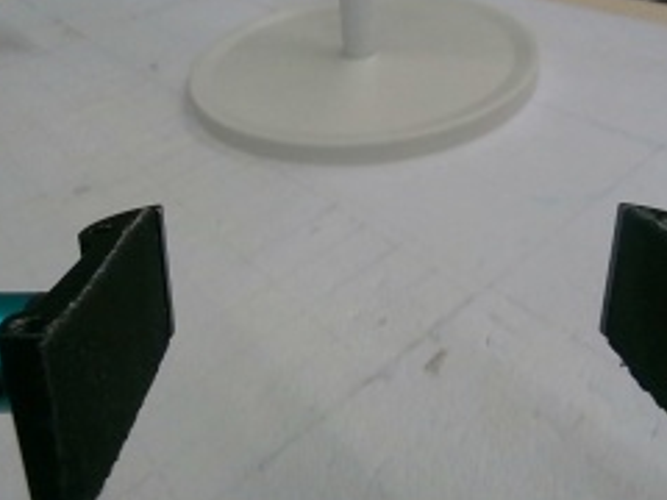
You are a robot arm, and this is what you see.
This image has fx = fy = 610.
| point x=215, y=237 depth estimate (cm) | 26 |
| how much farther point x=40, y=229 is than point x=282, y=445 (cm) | 10 |
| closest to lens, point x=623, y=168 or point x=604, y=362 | point x=604, y=362 |
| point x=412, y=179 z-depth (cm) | 28 |
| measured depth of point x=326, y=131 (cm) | 30 |
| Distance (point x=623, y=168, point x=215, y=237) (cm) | 18 |
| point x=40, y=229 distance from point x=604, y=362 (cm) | 24 |
